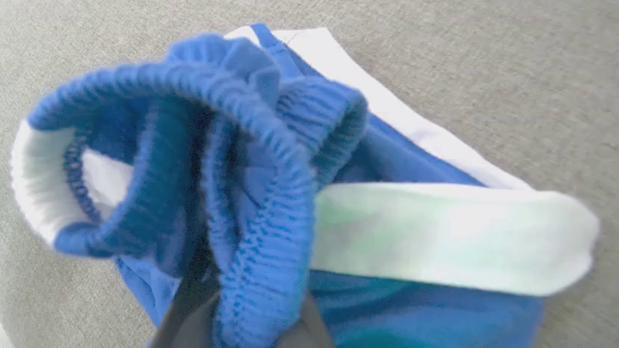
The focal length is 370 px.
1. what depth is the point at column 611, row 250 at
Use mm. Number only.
150
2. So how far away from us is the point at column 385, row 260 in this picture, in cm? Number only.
12.2
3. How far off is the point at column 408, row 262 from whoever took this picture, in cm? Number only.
12.1
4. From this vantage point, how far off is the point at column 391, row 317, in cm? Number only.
12.2
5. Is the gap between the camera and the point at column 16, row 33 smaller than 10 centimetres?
No
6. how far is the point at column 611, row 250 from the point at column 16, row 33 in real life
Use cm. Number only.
41.1
